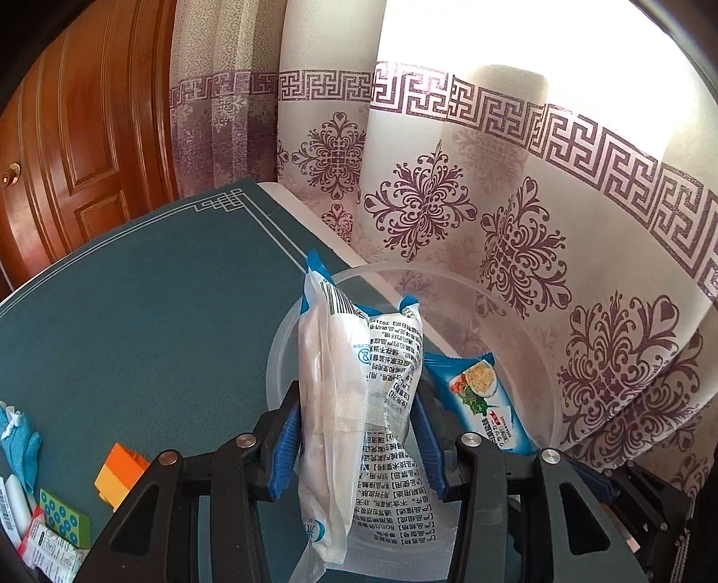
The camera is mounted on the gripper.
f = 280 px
The spot at pixel x=359, y=239: how much farther than the spot at pixel x=418, y=432?
Answer:
21 cm
From the camera's point of view, is the spot at pixel x=533, y=121 more than 7 cm away?
Answer:
yes
what depth is the spot at pixel x=238, y=131 at
Answer:
36 cm
distance the spot at pixel x=359, y=239 and the spot at pixel x=238, y=131
Answer:
31 cm
what is distance of the spot at pixel x=175, y=130 to the camera
Answer:
38 cm
At what distance from the camera does the spot at pixel x=327, y=406 appear?
Answer:
9 cm
